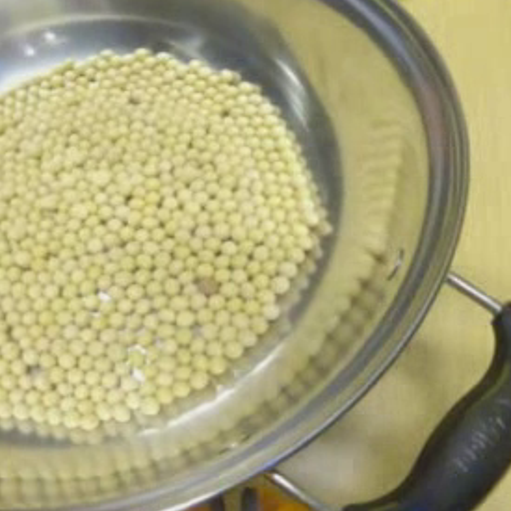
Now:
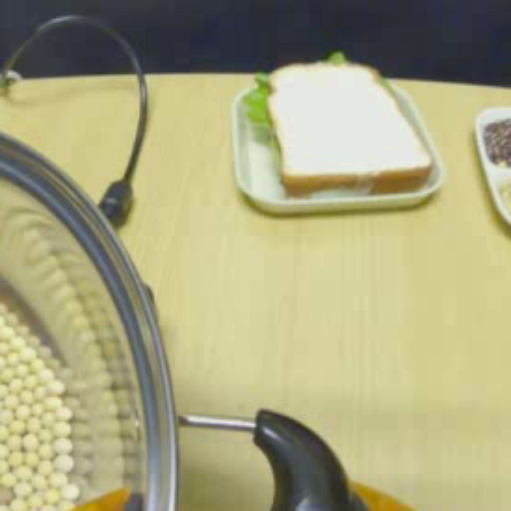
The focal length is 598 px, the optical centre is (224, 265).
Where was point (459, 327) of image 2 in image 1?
hidden
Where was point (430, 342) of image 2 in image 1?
hidden
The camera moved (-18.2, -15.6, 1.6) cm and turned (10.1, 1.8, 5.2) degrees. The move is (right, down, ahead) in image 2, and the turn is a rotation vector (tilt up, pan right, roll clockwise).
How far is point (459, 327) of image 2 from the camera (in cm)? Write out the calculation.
In image 1: hidden, so can't triangulate
Depth ≈ 34.1 cm
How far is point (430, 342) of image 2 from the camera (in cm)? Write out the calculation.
In image 1: hidden, so can't triangulate
Depth ≈ 33.6 cm
